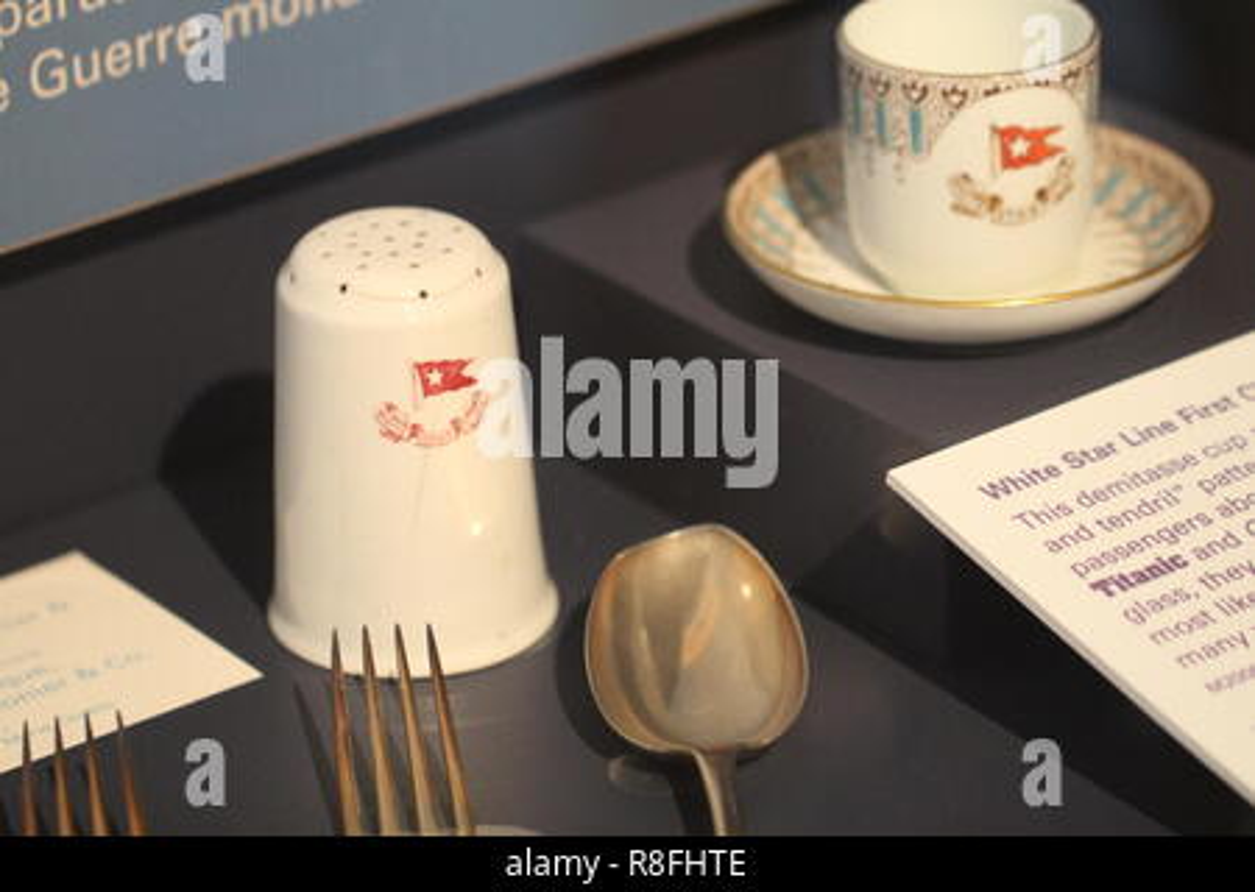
The distance from the camera to the silver spoon comes out to 759 mm.
The depth of the porcelain saucer is 787 mm.
The range from the camera to the silver fork @ (x=411, y=748) is 732 mm.
